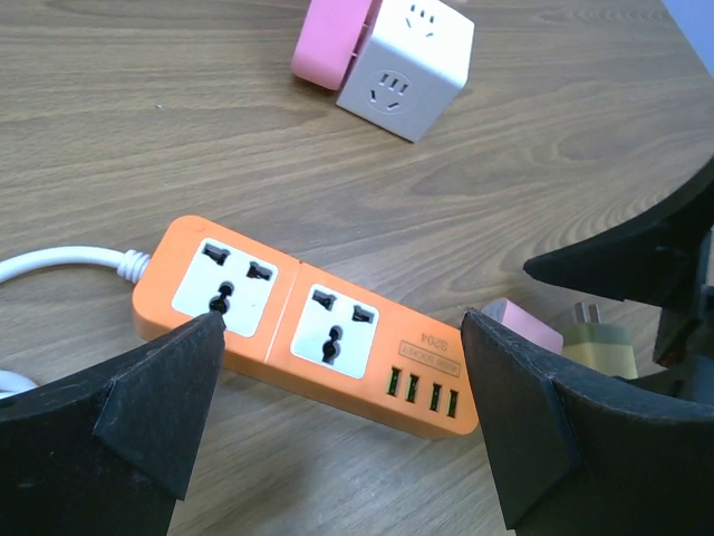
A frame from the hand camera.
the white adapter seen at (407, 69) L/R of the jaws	right
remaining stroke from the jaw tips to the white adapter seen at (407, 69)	157 mm
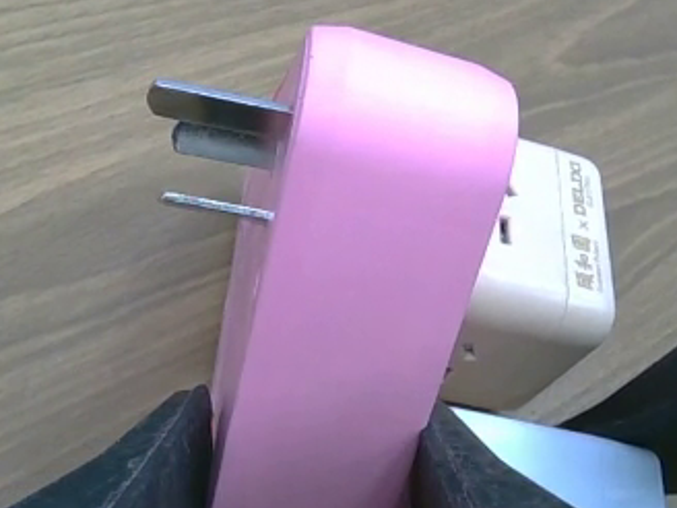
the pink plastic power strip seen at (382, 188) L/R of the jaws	right
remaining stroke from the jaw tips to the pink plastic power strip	6 mm
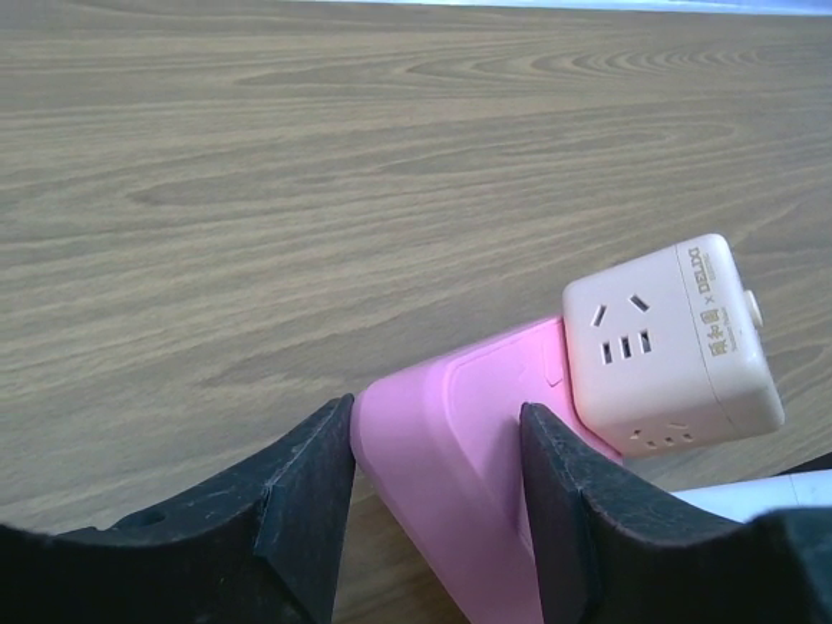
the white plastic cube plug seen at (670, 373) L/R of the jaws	right
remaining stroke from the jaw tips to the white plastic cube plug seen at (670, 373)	18 mm
